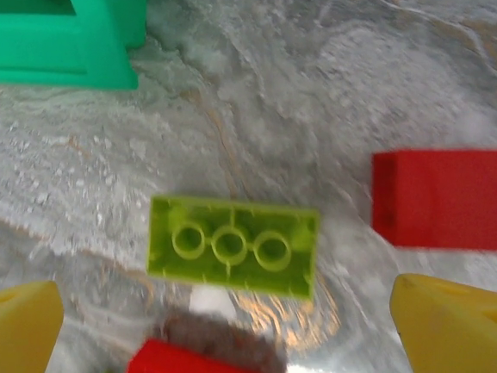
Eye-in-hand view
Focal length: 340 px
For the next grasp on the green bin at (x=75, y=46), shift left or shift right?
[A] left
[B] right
A
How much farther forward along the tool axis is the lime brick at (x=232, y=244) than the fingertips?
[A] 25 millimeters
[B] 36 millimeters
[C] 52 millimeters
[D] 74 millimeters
B
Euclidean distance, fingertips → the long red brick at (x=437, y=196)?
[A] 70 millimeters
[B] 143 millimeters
A
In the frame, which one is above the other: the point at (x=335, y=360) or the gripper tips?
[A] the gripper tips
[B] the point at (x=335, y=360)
A
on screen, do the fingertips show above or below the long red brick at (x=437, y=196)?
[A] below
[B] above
A
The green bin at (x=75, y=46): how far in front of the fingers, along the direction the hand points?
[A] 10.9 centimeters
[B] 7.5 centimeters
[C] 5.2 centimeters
C
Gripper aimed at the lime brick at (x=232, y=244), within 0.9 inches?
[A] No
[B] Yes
B
